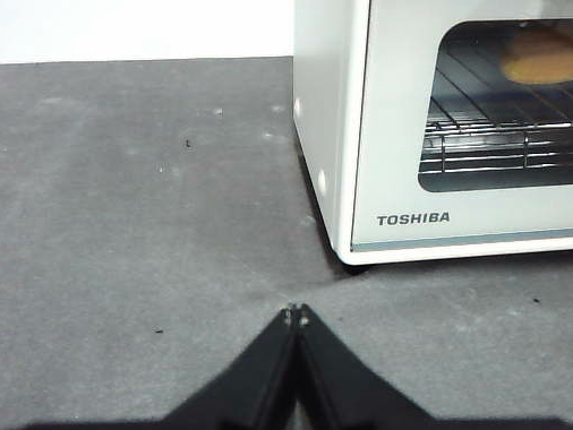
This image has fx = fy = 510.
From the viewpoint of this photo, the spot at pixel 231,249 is 13.5 in away.
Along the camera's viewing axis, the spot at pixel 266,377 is 3.6 in out.
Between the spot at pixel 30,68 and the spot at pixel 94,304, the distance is 19.5 in.
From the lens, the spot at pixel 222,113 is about 21.4 in away.
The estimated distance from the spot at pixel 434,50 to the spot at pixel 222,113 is 13.6 in.
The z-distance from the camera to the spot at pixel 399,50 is 8.8 in.
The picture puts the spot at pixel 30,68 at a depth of 26.5 in.
